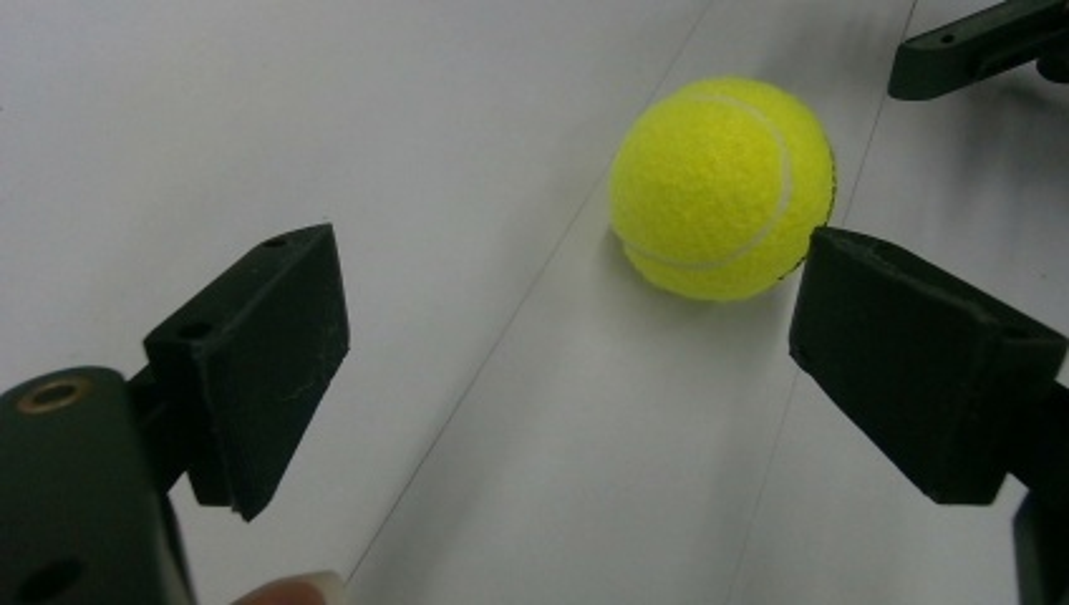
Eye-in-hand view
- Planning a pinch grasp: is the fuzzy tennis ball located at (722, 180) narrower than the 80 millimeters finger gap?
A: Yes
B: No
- A
